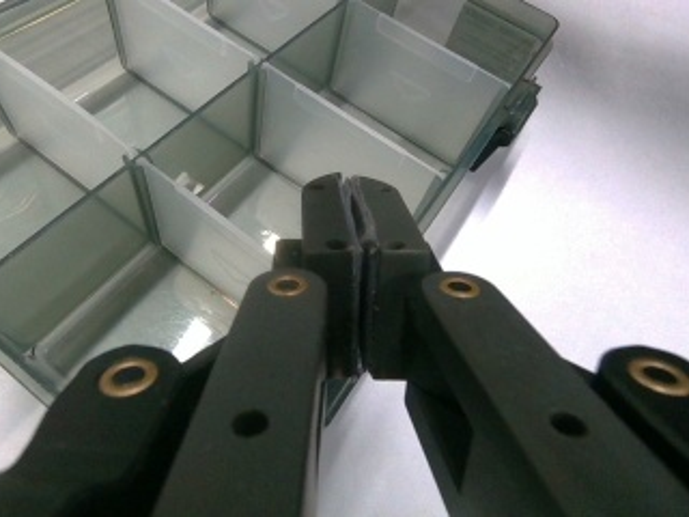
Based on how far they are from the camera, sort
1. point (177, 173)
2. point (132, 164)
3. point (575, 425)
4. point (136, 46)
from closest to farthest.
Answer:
point (575, 425), point (132, 164), point (177, 173), point (136, 46)

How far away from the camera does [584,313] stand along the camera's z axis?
6.57 inches

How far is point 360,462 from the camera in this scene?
127mm

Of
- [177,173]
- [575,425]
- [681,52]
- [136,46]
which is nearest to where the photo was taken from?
[575,425]

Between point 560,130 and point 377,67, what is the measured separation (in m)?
0.094

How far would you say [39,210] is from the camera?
0.142 m

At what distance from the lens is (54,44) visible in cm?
14.9

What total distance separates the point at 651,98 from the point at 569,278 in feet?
0.430

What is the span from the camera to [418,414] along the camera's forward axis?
0.080 meters

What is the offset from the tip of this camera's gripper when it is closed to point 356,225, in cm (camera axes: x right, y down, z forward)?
(0.4, -0.2, -1.9)

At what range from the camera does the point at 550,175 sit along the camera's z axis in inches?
7.75

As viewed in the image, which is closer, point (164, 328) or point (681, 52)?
point (164, 328)

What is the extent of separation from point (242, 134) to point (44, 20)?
69mm

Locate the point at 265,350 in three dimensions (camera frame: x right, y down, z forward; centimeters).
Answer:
(-1.0, 1.2, 5.9)

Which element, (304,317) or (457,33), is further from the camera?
(457,33)

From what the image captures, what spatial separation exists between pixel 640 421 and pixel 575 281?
5.14 inches

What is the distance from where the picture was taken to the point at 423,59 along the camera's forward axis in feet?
0.524

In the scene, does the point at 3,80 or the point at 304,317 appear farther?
the point at 3,80

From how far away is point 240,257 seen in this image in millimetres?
114

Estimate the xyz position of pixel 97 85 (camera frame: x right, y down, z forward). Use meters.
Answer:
(-0.093, -0.065, 0.170)

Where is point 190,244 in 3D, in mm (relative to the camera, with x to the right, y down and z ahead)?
(-43, -4, 128)

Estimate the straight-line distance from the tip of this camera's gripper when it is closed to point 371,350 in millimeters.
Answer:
32

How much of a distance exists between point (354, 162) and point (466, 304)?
81mm

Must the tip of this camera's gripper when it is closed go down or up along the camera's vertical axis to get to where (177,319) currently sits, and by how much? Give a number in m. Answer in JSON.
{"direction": "down", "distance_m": 0.023}

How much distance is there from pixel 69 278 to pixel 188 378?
0.076m

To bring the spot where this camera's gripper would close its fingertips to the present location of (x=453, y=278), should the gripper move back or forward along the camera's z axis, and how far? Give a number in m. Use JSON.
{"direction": "back", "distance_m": 0.032}

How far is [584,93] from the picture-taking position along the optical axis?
9.06 inches
